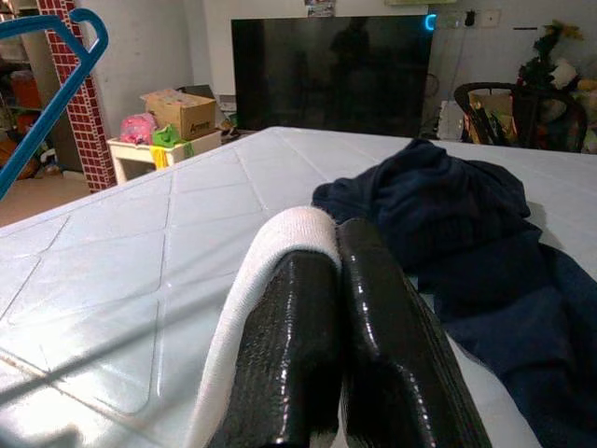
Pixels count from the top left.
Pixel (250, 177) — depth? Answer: Pixel (250, 177) sits about 0.536 m away.
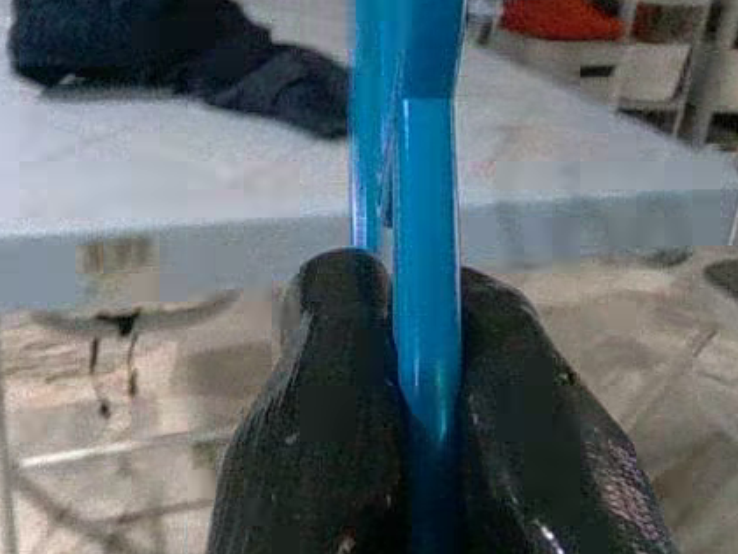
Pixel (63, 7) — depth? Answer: Pixel (63, 7) sits about 0.447 m away.
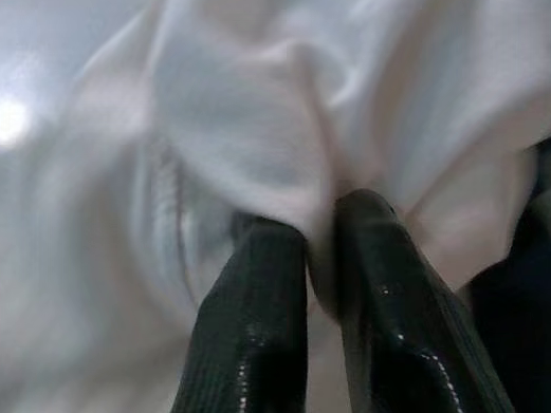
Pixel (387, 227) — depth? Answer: Pixel (387, 227) sits about 0.075 m away.
